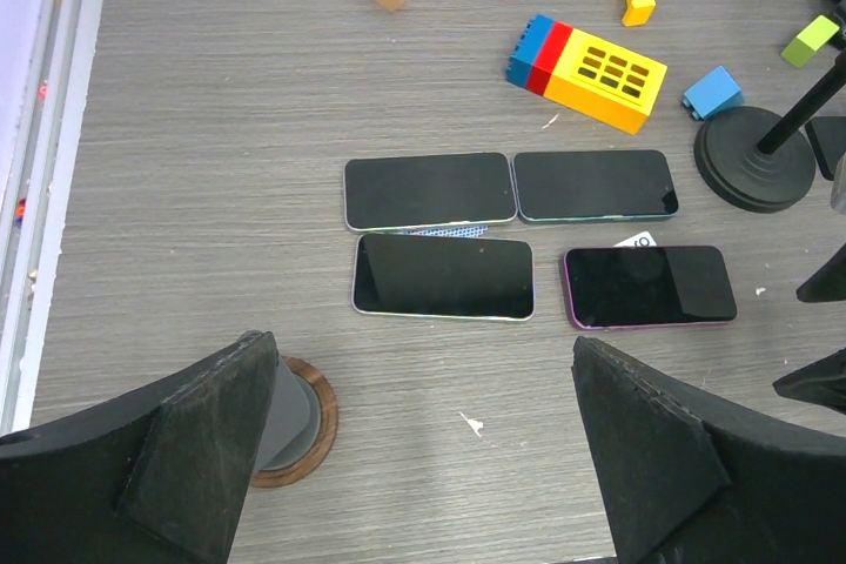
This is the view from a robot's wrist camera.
To grab the phone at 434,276 from the side while staying clear of the yellow brick at 606,81, approach from its right or left side, camera's view? -> left
If a robot that mixes up left and right were told to grab the one on the right in this view, which of the yellow brick at 606,81 or the phone would it grab? -> the phone
